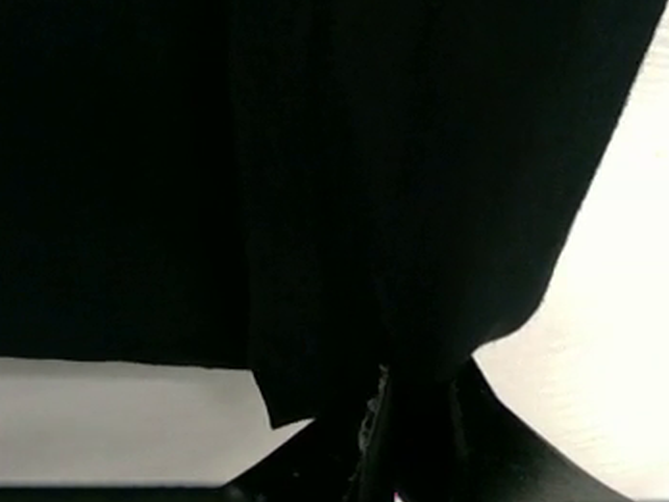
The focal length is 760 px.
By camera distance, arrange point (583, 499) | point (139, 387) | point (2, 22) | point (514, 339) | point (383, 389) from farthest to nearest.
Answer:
point (514, 339) > point (139, 387) > point (2, 22) > point (383, 389) > point (583, 499)

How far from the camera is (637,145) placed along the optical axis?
0.654 feet

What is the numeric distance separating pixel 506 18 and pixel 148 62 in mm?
73

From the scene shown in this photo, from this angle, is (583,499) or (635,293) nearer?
(583,499)

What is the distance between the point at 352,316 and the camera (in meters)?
0.159

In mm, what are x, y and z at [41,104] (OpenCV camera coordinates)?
(-55, -28, 151)

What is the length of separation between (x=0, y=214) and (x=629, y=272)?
0.162 meters

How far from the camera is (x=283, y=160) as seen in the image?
0.520 ft

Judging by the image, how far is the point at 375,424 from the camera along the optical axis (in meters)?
0.105

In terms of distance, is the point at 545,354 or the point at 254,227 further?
the point at 545,354

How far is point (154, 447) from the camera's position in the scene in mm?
183

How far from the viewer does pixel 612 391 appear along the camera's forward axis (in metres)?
0.226

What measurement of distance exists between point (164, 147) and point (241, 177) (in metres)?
0.016

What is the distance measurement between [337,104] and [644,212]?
0.341ft

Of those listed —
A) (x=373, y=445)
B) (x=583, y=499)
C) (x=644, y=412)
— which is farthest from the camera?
(x=644, y=412)

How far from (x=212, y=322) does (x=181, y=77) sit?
0.054m

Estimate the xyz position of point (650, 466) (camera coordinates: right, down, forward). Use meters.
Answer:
(0.107, 0.073, 0.243)

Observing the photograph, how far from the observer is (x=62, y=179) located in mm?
156

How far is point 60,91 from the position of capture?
0.495ft

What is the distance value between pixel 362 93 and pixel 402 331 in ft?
0.165

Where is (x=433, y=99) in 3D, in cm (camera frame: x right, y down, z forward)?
(2.1, -3.1, 15.5)

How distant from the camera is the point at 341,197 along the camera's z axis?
0.156 meters
